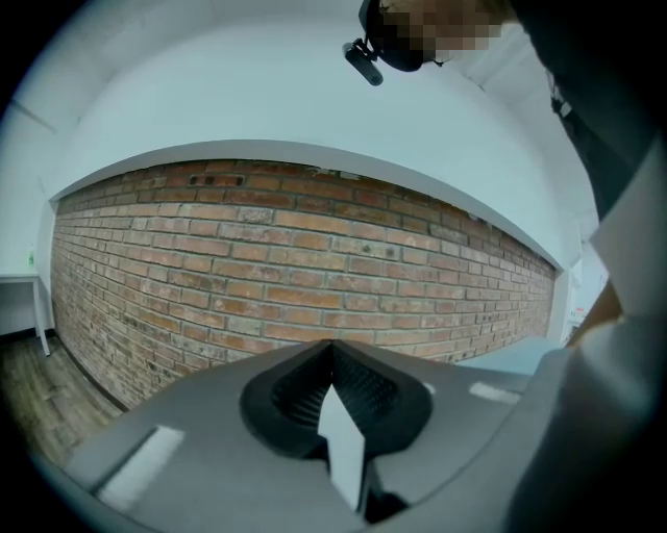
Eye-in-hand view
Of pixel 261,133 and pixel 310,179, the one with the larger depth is pixel 310,179.
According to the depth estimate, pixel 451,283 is 0.518 meters from the camera.
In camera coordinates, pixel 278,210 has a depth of 0.426 meters.
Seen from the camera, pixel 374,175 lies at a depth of 0.411 meters.
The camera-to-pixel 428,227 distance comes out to 0.502 meters.
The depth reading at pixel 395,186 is 0.481 meters.
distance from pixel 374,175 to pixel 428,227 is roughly 0.270 meters
